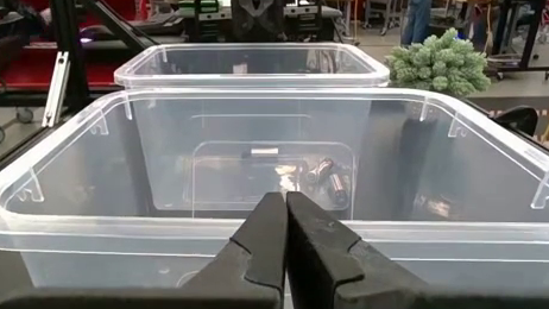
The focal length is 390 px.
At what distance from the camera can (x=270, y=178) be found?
0.316 meters

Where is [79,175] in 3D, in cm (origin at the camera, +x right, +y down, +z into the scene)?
(-11.7, 1.3, 22.0)

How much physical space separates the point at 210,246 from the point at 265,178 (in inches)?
6.84

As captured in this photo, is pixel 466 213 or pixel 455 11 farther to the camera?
pixel 455 11

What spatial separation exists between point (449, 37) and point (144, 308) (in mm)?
686

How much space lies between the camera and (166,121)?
0.971 feet

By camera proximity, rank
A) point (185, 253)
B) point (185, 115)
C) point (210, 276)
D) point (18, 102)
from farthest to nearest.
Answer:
point (18, 102) > point (185, 115) > point (185, 253) > point (210, 276)

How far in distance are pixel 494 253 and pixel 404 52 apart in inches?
21.28

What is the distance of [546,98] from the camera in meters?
3.671

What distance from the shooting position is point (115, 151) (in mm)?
271

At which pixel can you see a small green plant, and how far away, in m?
[441,60], 0.596 m

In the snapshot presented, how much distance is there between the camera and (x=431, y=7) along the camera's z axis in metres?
4.920

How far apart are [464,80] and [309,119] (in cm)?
39.9

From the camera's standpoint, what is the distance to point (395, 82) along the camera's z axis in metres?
0.634

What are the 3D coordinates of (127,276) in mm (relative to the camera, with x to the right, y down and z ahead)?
(-61, 51, 156)

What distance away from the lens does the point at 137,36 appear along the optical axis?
748 millimetres

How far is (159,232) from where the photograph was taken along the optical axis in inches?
5.53

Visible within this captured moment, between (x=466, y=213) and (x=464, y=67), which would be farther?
(x=464, y=67)
